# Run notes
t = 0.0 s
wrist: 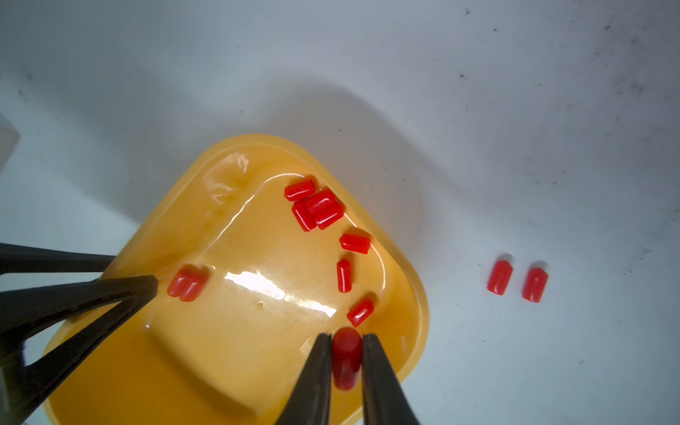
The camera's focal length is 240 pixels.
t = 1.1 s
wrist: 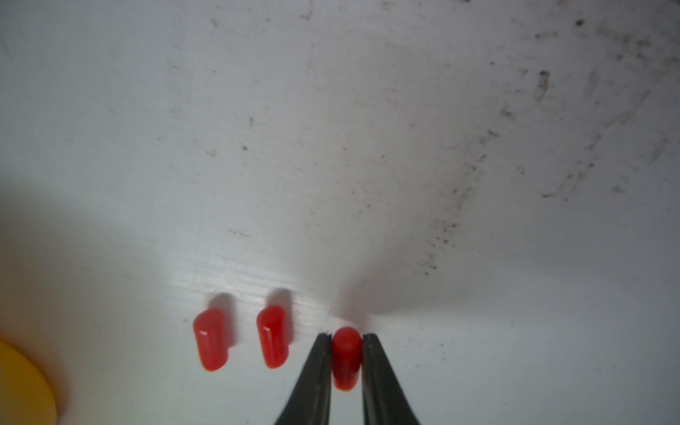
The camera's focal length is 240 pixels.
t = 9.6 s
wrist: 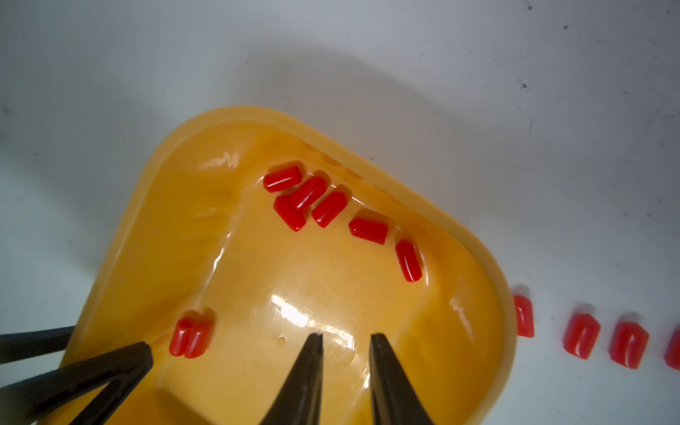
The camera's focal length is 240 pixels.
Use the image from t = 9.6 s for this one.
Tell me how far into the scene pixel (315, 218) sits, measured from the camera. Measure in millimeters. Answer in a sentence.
Looking through the camera, pixel (315, 218) is about 149 mm away.
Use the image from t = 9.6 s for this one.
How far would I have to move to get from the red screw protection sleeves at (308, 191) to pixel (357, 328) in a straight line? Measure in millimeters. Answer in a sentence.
The segment joining the red screw protection sleeves at (308, 191) and pixel (357, 328) has a length of 90 mm.
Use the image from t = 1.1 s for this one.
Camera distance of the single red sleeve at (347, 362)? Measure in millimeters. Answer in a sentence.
Seen from the camera, the single red sleeve at (347, 362) lies at a depth of 88 mm.
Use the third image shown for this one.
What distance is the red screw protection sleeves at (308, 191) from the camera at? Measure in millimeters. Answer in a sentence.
The red screw protection sleeves at (308, 191) has a depth from the camera of 147 mm.
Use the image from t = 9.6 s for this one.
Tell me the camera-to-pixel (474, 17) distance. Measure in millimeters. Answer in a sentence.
Seen from the camera, pixel (474, 17) lies at a depth of 138 mm.
